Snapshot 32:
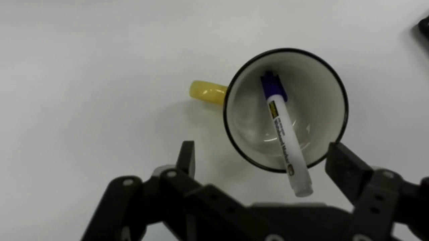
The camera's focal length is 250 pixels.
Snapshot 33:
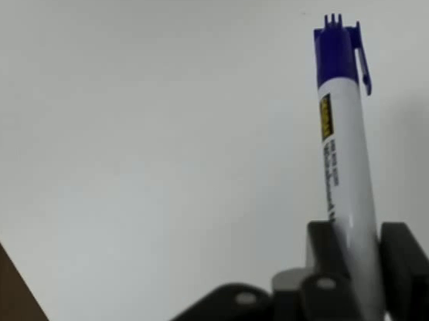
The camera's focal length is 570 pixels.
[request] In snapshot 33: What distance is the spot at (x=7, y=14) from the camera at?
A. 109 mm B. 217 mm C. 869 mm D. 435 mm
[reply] D. 435 mm
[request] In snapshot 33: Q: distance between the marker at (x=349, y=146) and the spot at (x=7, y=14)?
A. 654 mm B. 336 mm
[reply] B. 336 mm
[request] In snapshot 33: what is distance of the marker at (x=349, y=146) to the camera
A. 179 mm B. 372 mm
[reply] A. 179 mm
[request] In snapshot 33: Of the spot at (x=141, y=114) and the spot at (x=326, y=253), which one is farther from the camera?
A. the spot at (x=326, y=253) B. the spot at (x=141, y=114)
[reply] B. the spot at (x=141, y=114)
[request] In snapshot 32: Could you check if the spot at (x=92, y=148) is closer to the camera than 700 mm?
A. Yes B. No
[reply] A. Yes
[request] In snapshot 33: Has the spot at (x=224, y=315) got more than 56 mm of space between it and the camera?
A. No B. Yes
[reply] B. Yes
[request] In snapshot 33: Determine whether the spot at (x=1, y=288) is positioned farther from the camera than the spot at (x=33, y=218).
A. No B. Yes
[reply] B. Yes
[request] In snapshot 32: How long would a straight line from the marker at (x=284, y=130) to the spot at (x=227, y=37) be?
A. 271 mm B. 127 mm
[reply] B. 127 mm
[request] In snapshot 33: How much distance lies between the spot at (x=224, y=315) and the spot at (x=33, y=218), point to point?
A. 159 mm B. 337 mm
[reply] B. 337 mm
